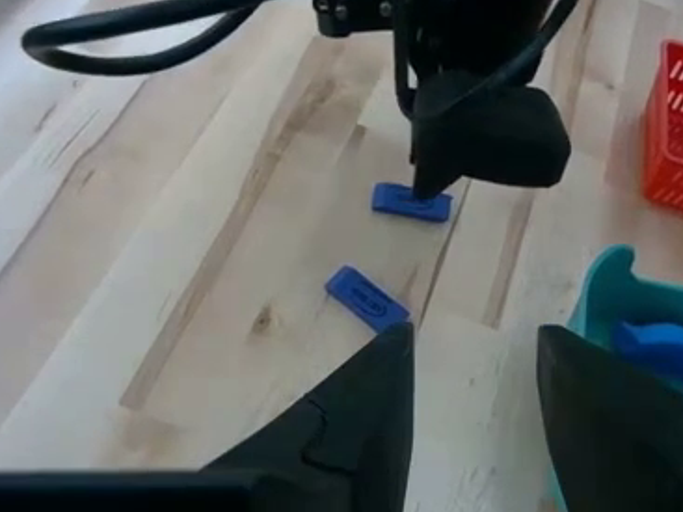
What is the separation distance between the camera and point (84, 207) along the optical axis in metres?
0.377

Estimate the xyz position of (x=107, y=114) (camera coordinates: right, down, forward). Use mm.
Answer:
(-150, -92, 411)

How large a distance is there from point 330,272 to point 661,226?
8.89 inches

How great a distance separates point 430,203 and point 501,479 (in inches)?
6.57

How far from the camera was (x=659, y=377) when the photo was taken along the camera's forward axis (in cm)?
31.0

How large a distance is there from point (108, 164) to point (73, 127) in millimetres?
39

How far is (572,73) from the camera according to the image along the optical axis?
44.8cm

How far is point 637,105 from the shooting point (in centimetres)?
43.6

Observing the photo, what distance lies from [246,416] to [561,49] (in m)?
0.362

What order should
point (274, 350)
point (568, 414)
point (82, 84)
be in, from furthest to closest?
point (82, 84) > point (274, 350) > point (568, 414)

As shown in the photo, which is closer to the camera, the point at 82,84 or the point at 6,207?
the point at 6,207

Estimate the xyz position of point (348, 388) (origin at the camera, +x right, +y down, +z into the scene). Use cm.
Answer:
(0.1, 1.7, 8.0)

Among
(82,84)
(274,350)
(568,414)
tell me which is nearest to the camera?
(568,414)

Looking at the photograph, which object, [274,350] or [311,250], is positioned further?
[311,250]

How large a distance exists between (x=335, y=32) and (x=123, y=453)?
225 millimetres

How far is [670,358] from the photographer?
29.8 centimetres

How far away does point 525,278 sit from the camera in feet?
1.189

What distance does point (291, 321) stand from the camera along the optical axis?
34.6 centimetres

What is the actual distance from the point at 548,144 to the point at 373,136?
194 mm

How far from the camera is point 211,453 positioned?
312mm

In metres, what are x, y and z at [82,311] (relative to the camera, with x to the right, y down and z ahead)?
(-0.137, 0.030, 0.346)

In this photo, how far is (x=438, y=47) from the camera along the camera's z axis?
10.45 inches

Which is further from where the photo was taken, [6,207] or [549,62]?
[549,62]
